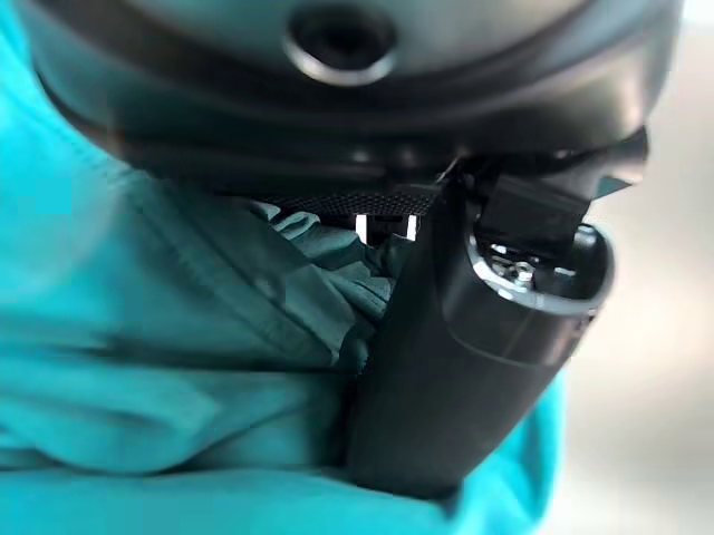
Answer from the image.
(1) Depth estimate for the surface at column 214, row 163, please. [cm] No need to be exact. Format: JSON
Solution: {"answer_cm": 7}
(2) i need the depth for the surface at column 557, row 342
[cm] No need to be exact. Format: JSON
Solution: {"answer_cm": 6}
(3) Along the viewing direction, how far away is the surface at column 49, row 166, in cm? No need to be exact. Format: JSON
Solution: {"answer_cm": 10}
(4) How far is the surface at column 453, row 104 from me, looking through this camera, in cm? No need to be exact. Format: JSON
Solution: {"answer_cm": 5}
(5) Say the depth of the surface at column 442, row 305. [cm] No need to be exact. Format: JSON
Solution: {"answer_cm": 6}
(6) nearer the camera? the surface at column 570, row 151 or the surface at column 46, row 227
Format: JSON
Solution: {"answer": "surface at column 570, row 151"}
